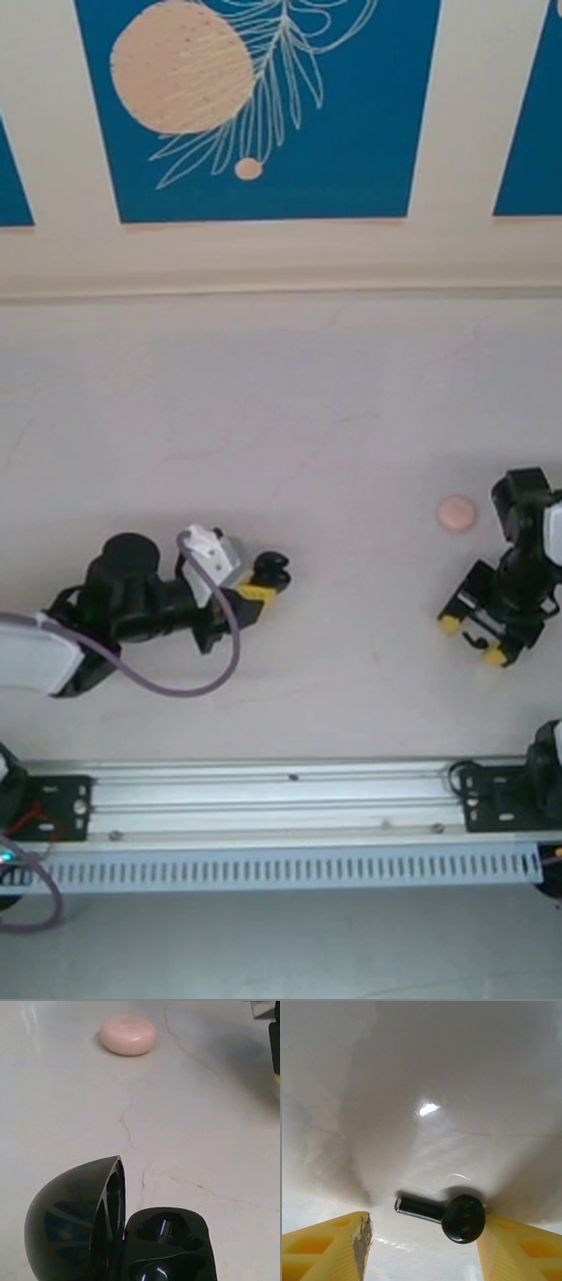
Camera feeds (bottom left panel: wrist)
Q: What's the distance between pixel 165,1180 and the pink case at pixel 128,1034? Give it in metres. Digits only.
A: 0.150
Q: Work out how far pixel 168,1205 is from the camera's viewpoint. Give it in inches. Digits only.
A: 8.6
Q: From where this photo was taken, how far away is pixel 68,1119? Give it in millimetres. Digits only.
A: 269
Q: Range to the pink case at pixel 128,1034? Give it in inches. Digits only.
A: 12.9
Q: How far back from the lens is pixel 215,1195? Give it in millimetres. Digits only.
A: 225
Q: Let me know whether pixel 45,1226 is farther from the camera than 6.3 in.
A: No
